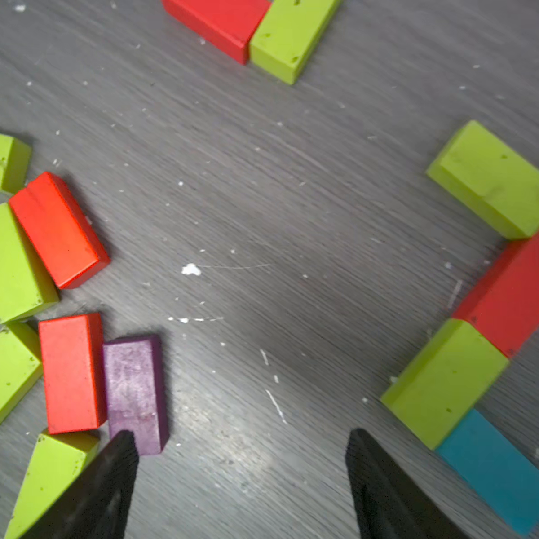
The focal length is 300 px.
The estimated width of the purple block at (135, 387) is 31mm.
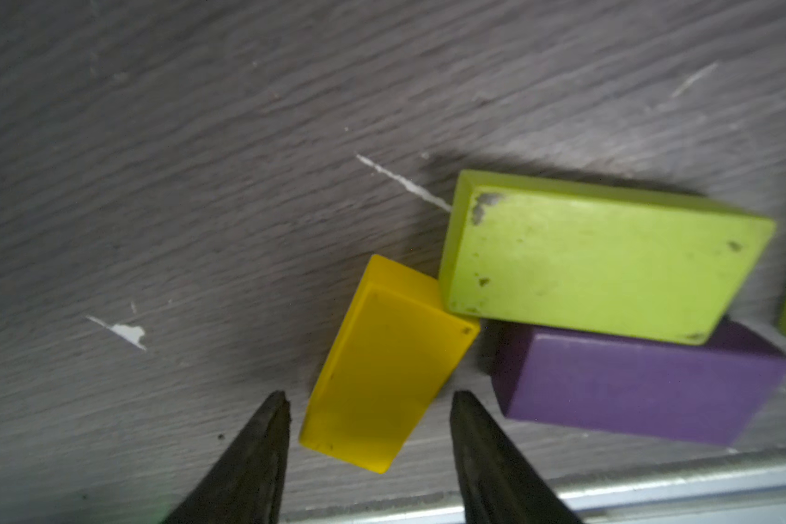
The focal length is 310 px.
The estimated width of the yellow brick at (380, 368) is 31mm.
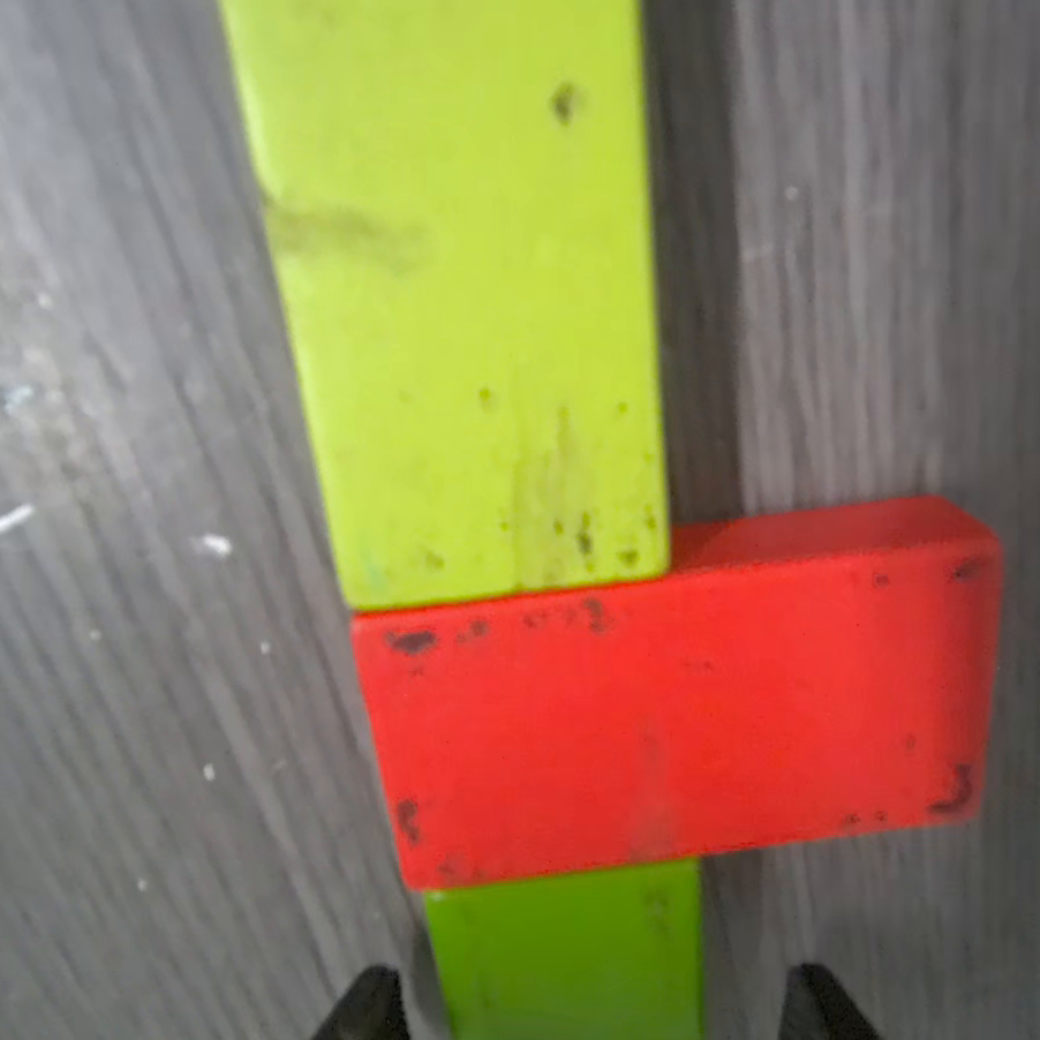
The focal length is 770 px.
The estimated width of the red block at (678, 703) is 29mm.
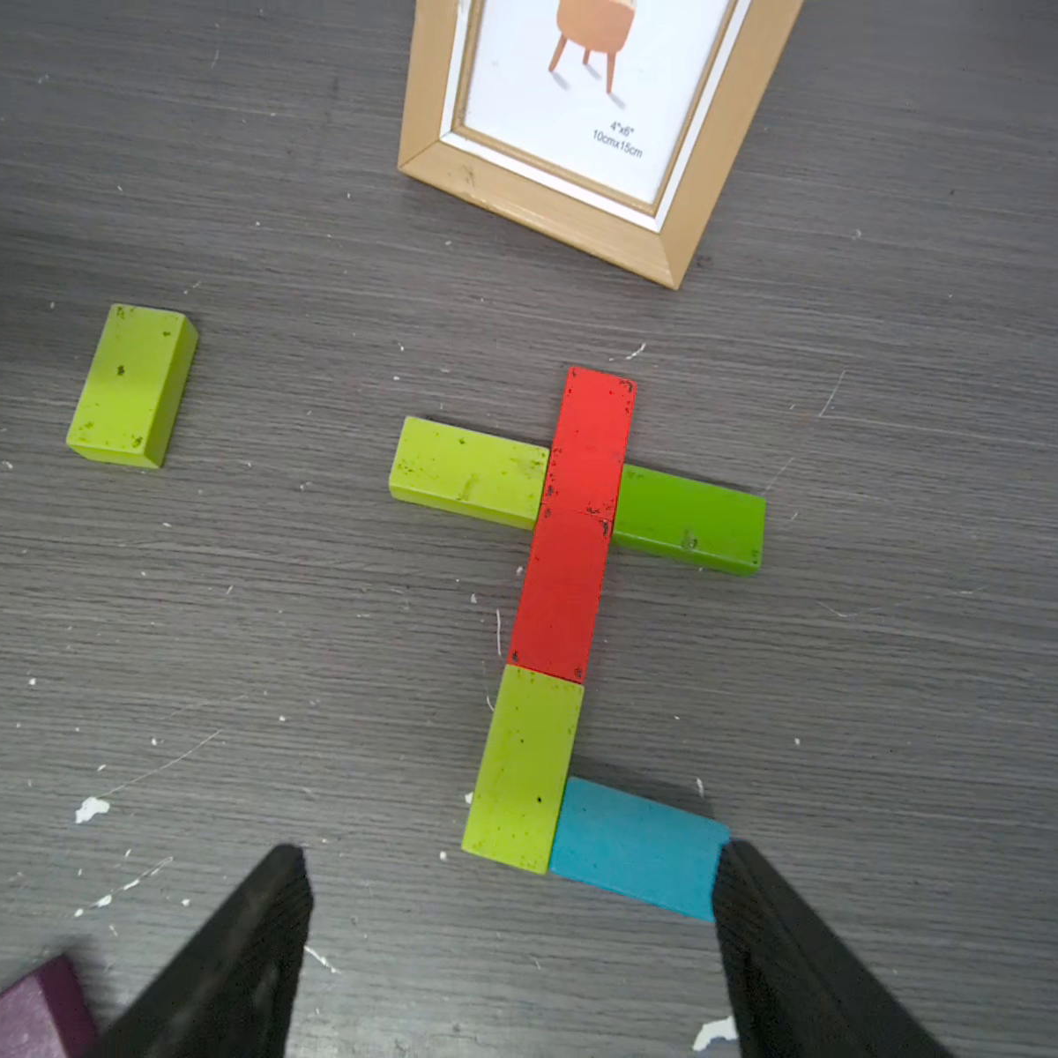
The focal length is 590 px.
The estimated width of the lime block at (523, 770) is 29mm.
